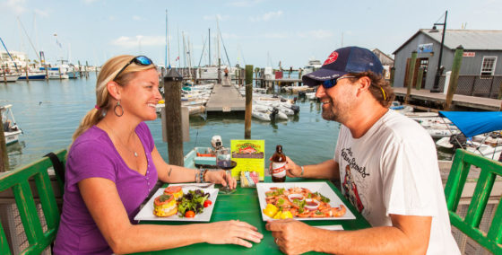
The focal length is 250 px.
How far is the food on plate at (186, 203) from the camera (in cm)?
163.4
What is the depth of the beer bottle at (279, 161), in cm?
212.5
